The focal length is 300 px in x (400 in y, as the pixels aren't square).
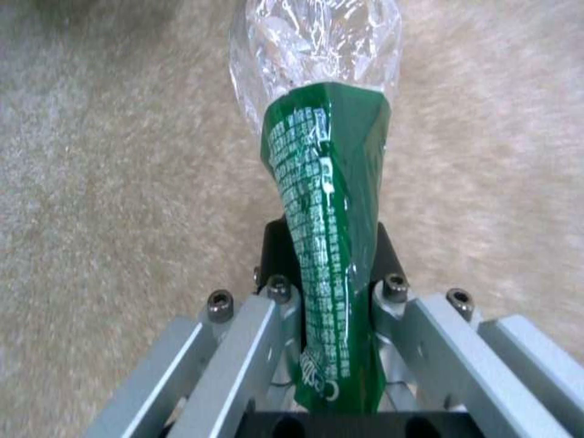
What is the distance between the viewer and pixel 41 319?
22.7 cm

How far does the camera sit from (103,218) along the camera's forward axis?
0.256 metres

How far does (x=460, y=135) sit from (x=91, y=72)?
38.3 cm

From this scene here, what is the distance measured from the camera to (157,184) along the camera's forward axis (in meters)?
0.273

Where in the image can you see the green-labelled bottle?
(325, 201)

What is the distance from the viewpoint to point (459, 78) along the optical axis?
339mm

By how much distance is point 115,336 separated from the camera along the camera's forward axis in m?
0.225

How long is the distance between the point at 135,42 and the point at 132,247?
172 millimetres

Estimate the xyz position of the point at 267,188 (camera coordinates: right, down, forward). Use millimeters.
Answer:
(-24, -21, 278)

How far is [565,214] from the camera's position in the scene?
11.80 inches

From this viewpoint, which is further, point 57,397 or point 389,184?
point 389,184

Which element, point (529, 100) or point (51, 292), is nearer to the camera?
point (51, 292)

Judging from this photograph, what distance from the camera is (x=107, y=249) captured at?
0.815ft

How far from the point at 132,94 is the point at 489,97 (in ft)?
1.280

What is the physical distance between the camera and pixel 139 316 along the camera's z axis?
0.231m

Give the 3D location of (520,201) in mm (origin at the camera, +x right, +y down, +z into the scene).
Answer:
(230, -13, 296)

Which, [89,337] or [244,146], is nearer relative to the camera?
[89,337]

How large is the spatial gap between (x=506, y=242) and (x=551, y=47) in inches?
9.74
